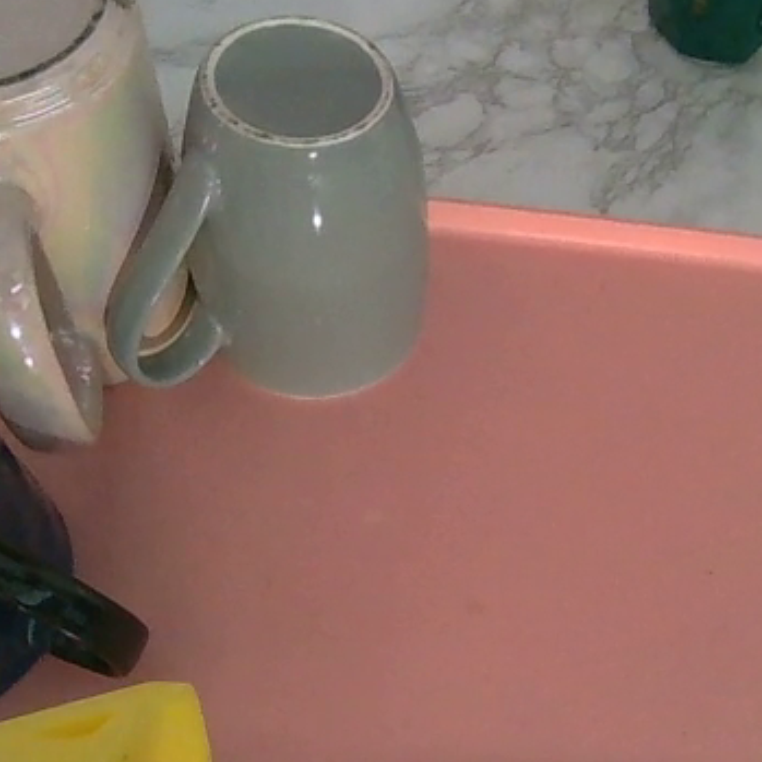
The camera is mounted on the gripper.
Want the green mug at (x=717, y=1) farther from the image centre? Push it from which side, right or left? -> left
Ranking the objects by how close they appear to the image's bottom edge, closest first, does the green mug at (x=717, y=1) rank above the grey mug at (x=311, y=232)? -> no
Looking from the camera, where would a wedge on the green mug at (x=717, y=1) stop it from drifting sideways into the grey mug at (x=311, y=232), left or right? -> left
